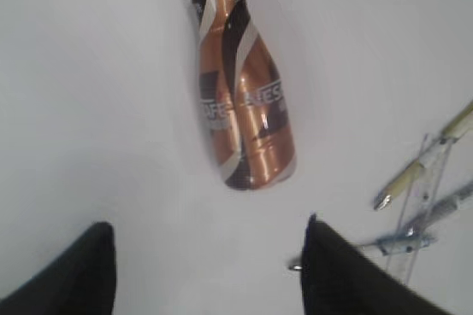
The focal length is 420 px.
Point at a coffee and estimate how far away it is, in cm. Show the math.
Position in the image: (242, 107)
Opposite edges: (198, 74), (272, 59)
Apparent size = √((272 - 198)² + (74 - 59)²) = 76 px
Actual size ≈ 5.0 cm
Depth = focal length · actual size / apparent size = 420 · 5.0 / 76 = 27.6 cm
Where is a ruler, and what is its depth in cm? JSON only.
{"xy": [427, 216], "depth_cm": 39.0}
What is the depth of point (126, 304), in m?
0.35
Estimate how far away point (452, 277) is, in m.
0.42
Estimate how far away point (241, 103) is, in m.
0.27
